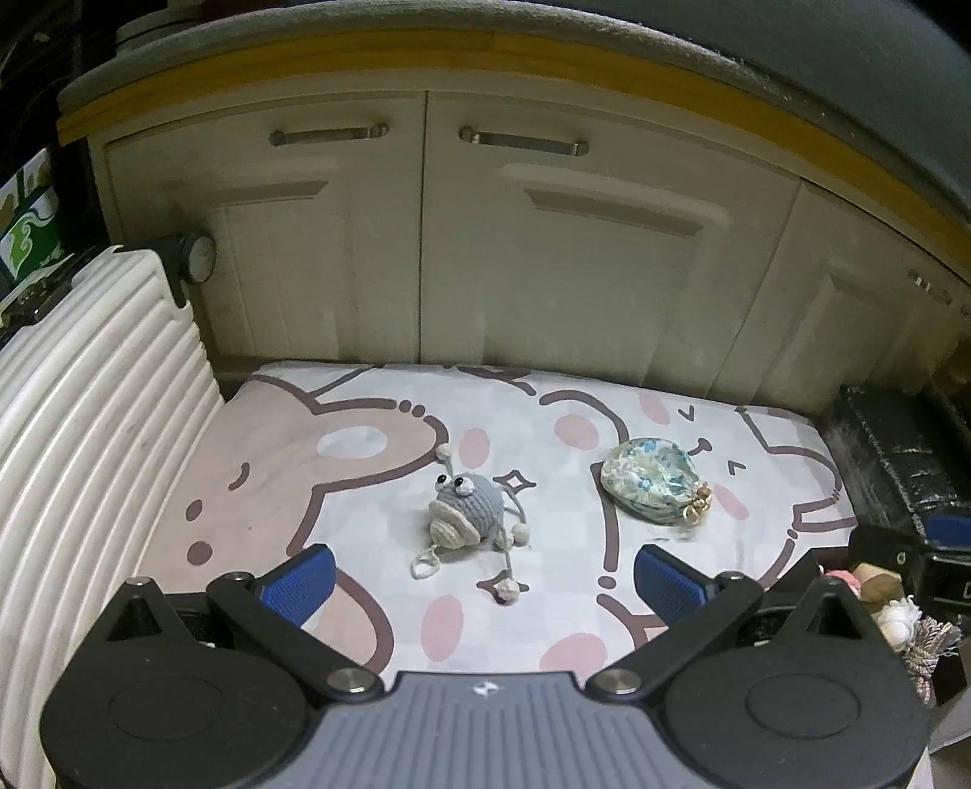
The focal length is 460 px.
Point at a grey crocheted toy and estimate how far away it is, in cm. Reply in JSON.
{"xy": [466, 510], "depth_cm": 32.0}
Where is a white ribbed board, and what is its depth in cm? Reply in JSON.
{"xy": [109, 396], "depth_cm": 26.0}
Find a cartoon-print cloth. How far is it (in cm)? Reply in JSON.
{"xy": [318, 453], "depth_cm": 39.8}
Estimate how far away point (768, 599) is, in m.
0.08
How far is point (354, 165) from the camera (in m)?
0.33
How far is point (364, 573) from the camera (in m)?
0.32
